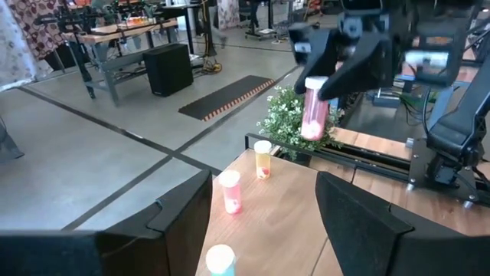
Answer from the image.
Estimate how much forward motion is left before the fingertips come level with the bottle at (315,111). Use a full sentence.

The approach-axis offset between the TCP and the bottle at (315,111) is 13.4 cm.

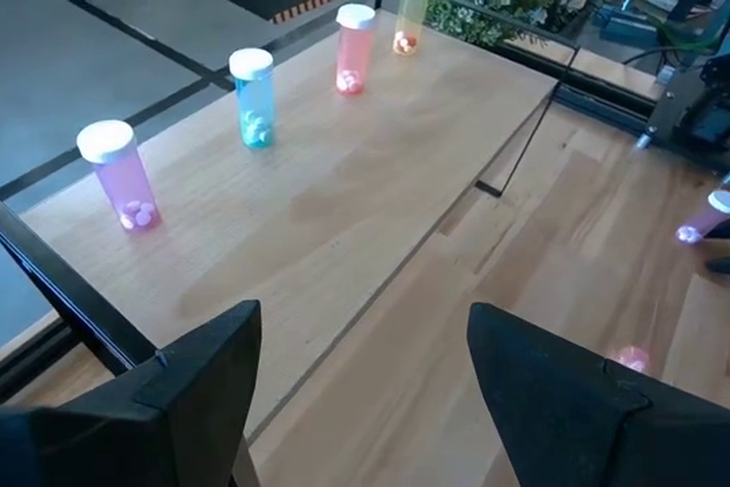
Estimate how much forward motion is left before the fingertips come level with the white ribbed cap at (356,22). Use a full sentence.

The approach-axis offset between the TCP and the white ribbed cap at (356,22) is 25.5 cm.

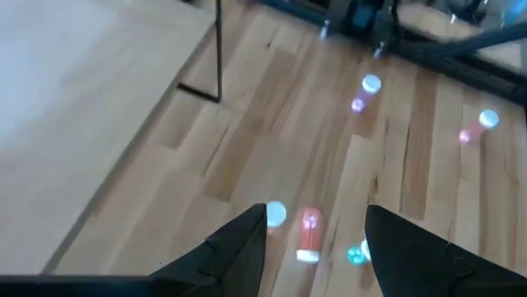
Estimate how much forward motion is left before the fingertips come level with the pink bottle at (487,123). Use a full sentence.

The approach-axis offset between the TCP and the pink bottle at (487,123) is 34.8 cm.

